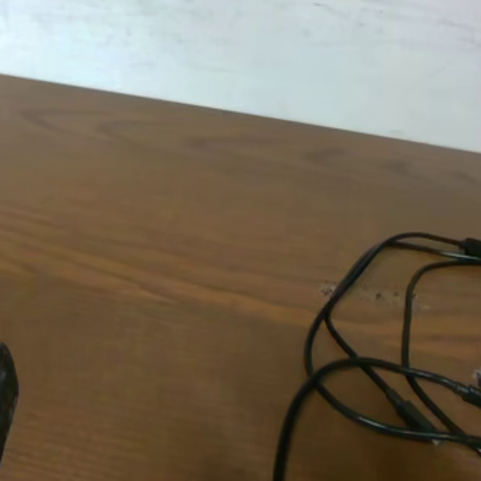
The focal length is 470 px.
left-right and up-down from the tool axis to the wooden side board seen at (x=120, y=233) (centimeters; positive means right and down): [-10, 9]
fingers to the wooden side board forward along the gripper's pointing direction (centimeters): 26
